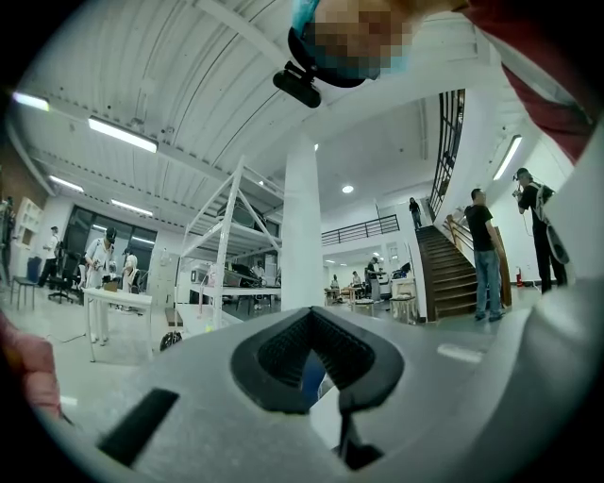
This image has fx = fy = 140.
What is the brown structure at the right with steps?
It is a staircase leading up to the upper level.

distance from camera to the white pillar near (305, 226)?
~1.04 m

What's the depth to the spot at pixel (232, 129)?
~1.58 m

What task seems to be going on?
Someone seems to be handling or setting up a gripper device with a camera, but no object is being gripped yet.

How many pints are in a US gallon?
There are 8 US pints in a US gallon.

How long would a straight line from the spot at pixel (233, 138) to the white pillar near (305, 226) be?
~1.92 m

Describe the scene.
A wide fisheye view shows a large, bright indoor workspace with a white ribbed ceiling, strip lights and a staircase leading to an upper level. Several people stand around the room near tables and a white metal rack. Black gripper jaws are in the foreground, and a person with a blurred face leans in at the top.

